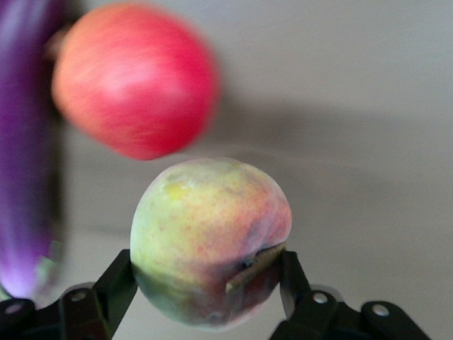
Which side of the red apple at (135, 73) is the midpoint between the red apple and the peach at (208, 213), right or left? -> right
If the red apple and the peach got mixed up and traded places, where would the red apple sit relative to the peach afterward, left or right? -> right
